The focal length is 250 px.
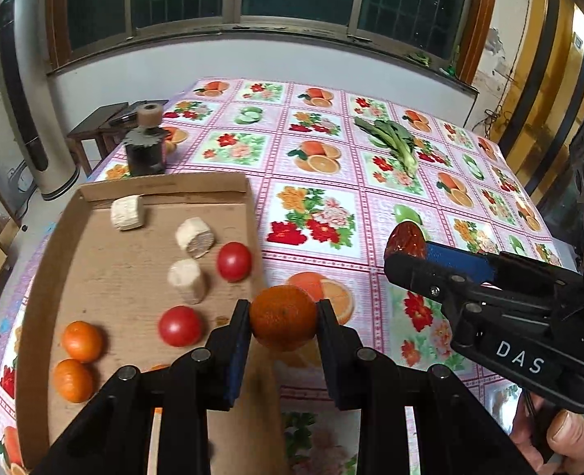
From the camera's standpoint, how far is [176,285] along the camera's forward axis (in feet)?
0.55

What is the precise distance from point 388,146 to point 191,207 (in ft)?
1.18

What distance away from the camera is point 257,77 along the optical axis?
3.628 feet

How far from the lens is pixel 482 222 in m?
0.32

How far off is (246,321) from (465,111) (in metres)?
1.62

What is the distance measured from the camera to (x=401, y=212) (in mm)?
302

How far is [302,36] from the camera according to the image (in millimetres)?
929

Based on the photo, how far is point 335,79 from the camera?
1.09 metres

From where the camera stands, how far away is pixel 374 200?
0.31 m

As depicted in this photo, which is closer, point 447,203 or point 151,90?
point 447,203

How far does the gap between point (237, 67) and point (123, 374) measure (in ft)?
4.54

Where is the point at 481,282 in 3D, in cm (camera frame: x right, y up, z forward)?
(11.9, -2.7, 12.3)

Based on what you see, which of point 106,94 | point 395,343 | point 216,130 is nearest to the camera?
point 395,343

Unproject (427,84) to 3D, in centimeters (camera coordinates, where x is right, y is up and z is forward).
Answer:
(73.2, 81.8, 101.8)

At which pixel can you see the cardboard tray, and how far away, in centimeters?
(111, 276), 18.8 centimeters

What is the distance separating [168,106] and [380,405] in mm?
574

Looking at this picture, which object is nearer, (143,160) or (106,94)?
(143,160)

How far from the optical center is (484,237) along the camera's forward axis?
0.30 metres

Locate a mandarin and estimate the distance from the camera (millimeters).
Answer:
[283,317], 103 millimeters
